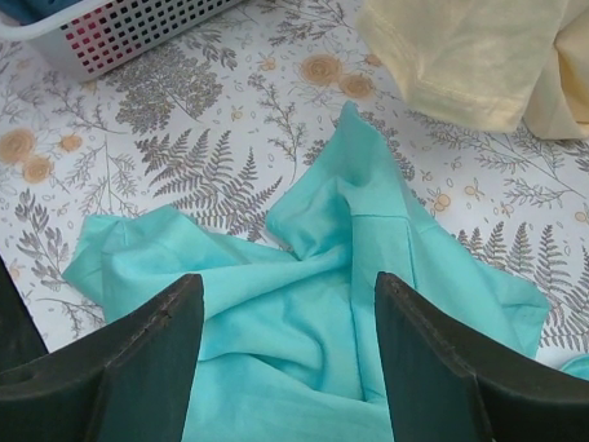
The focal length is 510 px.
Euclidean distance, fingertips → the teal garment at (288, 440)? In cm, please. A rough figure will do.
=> About 20 cm straight-line.
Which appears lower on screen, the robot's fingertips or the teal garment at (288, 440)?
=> The teal garment at (288, 440) is lower in the picture.
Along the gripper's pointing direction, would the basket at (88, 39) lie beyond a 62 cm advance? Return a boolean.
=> false
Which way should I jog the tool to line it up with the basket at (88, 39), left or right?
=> From what I can see, left.
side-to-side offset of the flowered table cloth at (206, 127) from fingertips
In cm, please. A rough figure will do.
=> 8 cm to the left.
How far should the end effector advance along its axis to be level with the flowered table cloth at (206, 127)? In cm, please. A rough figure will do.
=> Estimated 29 cm.
